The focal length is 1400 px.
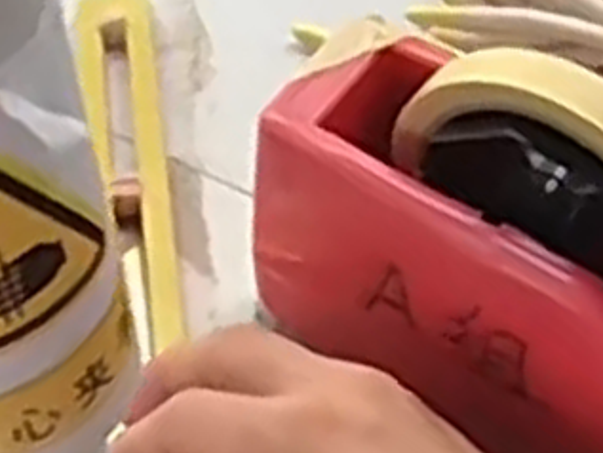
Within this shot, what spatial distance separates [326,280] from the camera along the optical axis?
0.428 m

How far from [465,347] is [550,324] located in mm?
33

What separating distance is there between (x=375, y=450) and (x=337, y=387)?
0.070 feet

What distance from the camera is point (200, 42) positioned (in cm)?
57.6

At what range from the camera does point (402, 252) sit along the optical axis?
402mm

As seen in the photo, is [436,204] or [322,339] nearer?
[436,204]

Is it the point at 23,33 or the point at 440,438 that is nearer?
the point at 23,33

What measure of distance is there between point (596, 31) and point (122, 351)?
0.984 ft

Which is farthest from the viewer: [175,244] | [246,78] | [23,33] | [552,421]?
[246,78]

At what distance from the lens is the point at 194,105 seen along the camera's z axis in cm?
55.2

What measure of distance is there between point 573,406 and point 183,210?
0.174 meters

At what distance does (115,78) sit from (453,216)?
0.212 metres

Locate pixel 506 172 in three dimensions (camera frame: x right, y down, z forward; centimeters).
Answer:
(5.9, -1.6, 40.3)

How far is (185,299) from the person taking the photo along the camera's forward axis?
1.601 ft

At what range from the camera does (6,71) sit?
21.9 centimetres

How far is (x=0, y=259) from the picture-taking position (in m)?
0.240

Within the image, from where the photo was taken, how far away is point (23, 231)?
0.239m

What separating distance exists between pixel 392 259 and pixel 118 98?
18.8cm

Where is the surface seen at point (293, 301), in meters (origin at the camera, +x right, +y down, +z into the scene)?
(-0.002, 0.024, 0.446)

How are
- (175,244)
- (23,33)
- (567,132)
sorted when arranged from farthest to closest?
(175,244)
(567,132)
(23,33)

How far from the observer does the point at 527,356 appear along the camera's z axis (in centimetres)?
39.9

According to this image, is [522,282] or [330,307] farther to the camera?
[330,307]

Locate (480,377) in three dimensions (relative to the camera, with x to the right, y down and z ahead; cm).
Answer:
(5.3, 4.5, 41.5)
